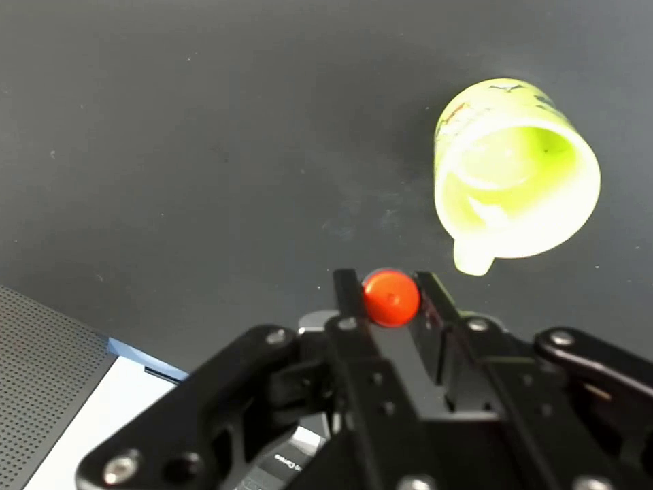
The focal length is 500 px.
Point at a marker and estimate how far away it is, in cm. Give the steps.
Pixel: (391, 300)
Edges: (391, 269), (391, 327)
Size in the image = 327 - 269 = 58 px
True size: about 1.8 cm
Distance = focal length * true size / size in the image = 500 * 1.8 / 58 = 15.5 cm
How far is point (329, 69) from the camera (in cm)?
36.8
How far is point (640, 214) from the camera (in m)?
0.379
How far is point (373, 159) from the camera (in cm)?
39.9
